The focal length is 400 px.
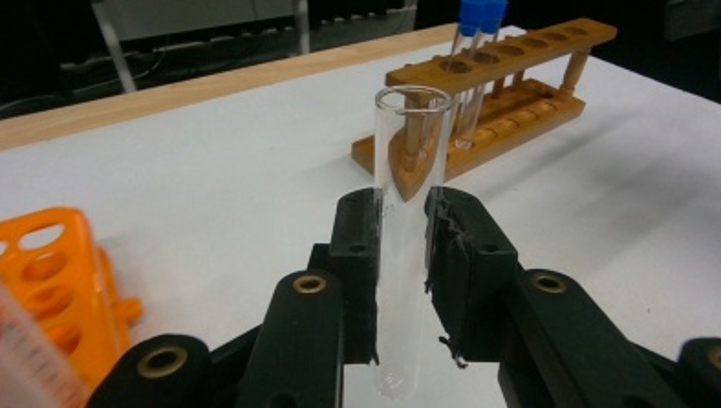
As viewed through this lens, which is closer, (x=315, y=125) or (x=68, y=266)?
(x=68, y=266)

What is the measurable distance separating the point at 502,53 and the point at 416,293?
25.1cm

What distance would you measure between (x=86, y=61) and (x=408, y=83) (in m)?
2.12

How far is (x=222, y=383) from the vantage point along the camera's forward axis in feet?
0.20

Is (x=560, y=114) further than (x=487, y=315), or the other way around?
(x=560, y=114)

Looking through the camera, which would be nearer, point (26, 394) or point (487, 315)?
point (487, 315)

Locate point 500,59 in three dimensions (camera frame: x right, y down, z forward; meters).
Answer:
(0.099, -0.102, 0.280)

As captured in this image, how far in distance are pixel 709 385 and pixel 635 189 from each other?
31.8cm

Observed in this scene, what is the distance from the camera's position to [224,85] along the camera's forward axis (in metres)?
0.46

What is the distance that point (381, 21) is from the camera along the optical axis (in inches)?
97.70

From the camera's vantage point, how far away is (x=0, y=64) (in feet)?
4.63

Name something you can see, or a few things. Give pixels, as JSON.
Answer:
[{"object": "clear uncapped test tube", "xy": [405, 216]}]

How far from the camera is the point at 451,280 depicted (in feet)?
0.27

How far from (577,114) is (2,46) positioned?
1.76m

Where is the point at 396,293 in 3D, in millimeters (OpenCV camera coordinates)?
(8, 21, 92)

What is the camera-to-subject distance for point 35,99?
5.057 ft

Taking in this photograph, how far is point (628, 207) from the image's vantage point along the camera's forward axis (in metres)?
0.30

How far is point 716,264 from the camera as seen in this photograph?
0.26m
